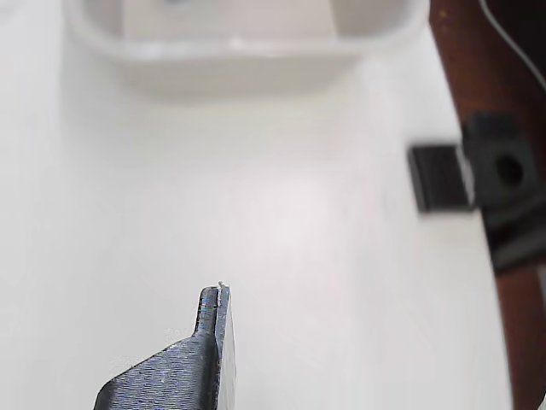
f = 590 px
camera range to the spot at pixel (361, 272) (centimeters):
35
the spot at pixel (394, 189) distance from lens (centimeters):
37
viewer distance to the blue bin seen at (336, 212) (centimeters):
Not in view
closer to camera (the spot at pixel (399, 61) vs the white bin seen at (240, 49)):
white bin seen at (240, 49)
